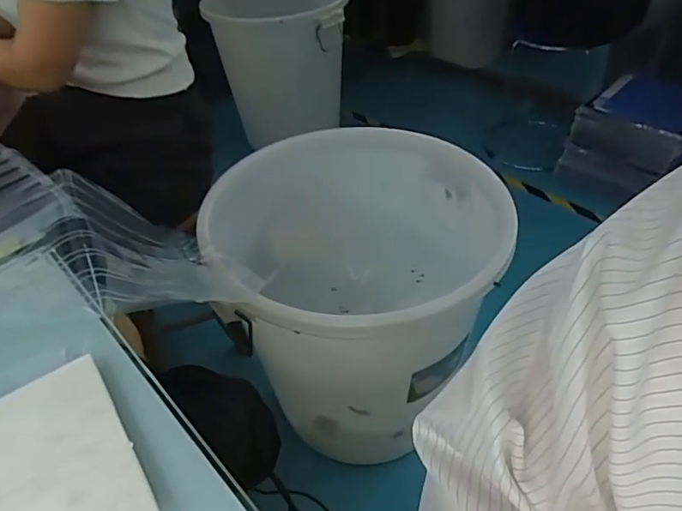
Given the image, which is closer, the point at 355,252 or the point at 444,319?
the point at 444,319

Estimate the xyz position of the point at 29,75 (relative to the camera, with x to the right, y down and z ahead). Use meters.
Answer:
(-0.464, -0.269, 0.746)

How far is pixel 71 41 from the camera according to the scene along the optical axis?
0.754m

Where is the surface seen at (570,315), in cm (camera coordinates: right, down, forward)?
(9.3, 2.5, 20.3)

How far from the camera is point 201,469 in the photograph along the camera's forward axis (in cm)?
29.5

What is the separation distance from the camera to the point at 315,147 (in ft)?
3.078

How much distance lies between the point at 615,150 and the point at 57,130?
1.397 metres

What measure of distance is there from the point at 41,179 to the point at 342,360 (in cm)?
42.7

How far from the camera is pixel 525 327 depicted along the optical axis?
0.891ft

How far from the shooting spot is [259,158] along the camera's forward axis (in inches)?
36.68

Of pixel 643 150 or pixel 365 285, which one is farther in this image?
pixel 643 150

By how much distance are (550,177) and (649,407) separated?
163.6 centimetres

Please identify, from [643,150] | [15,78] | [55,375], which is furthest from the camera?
[643,150]

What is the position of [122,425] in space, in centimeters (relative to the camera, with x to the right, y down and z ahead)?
(-13.4, 10.4, 30.7)

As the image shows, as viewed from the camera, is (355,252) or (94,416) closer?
(94,416)

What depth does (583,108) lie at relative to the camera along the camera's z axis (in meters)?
1.433

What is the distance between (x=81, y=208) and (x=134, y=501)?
0.320 metres

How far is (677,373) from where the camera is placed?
0.570 ft

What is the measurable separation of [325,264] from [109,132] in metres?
0.526

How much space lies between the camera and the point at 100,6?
2.447ft

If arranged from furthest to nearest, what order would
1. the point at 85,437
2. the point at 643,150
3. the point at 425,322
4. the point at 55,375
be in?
the point at 643,150, the point at 425,322, the point at 55,375, the point at 85,437

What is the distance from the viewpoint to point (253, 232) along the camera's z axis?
1.059 meters

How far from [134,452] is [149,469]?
1.4 cm
